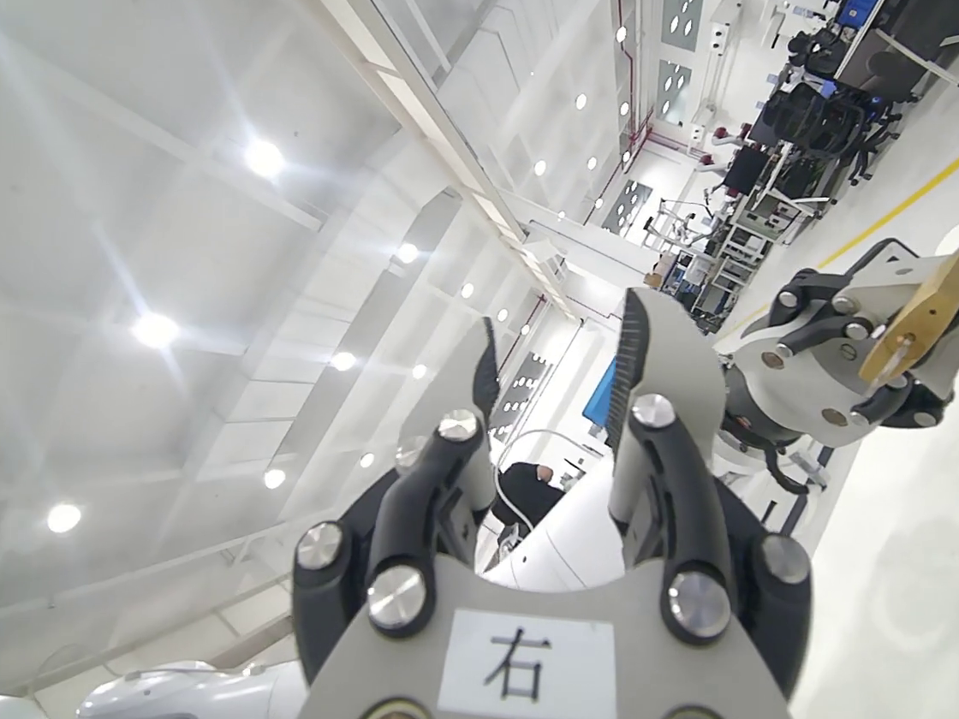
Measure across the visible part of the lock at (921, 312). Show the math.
True size ~ 1.4 cm
Edge pixels: (907, 302), (945, 329)
Apparent size = sqrt((945 - 907)**2 + (329 - 302)**2) = 47 px
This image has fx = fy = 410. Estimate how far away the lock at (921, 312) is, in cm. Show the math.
Distance from the camera = focal length * true size / apparent size = 410 * 1.4 / 47 = 12.2 cm
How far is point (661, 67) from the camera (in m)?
6.03
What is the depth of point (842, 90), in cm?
353.9
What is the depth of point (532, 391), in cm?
637.3
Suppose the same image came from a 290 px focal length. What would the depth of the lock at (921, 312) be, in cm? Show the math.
Distance from the camera = focal length * true size / apparent size = 290 * 1.4 / 47 = 8.6 cm
